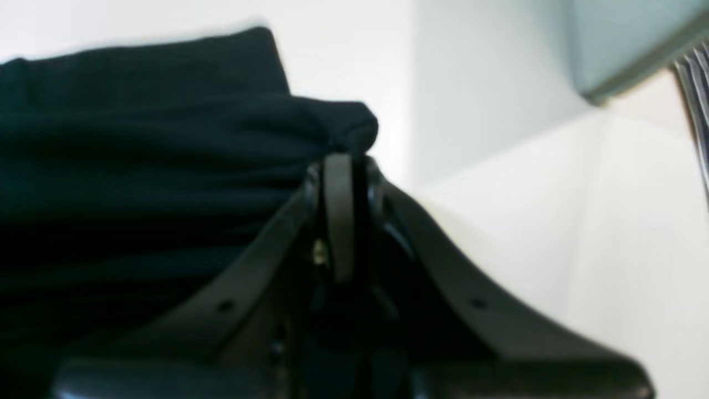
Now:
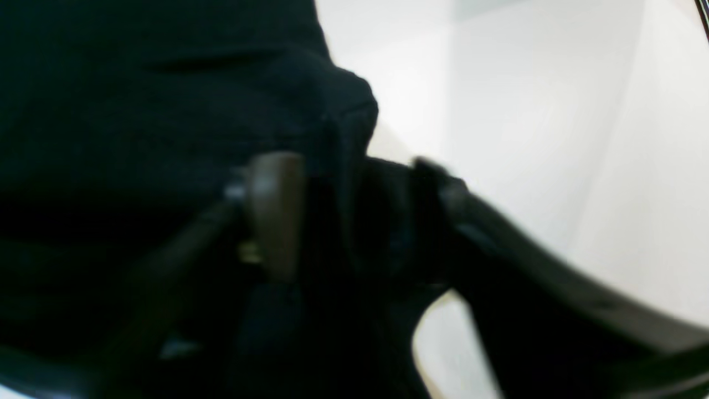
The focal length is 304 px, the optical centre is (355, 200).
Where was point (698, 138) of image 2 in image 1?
[673, 262]
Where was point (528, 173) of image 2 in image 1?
hidden
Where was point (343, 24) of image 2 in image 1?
hidden
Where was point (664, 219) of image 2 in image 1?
[648, 354]
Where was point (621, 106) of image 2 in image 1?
[586, 241]
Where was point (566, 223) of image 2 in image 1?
hidden
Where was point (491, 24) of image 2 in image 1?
[447, 181]
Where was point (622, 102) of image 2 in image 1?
[586, 237]
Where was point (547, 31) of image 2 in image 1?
[503, 179]
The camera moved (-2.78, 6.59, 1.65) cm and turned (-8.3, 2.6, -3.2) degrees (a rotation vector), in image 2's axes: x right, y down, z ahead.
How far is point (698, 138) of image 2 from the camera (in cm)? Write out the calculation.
Same point in image 1: (673, 262)
Lens distortion: too large to triangulate
Depth ≈ 20.3 cm
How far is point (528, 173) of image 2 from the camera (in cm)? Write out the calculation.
Same point in image 1: hidden, so can't triangulate
Depth ≈ 17.4 cm
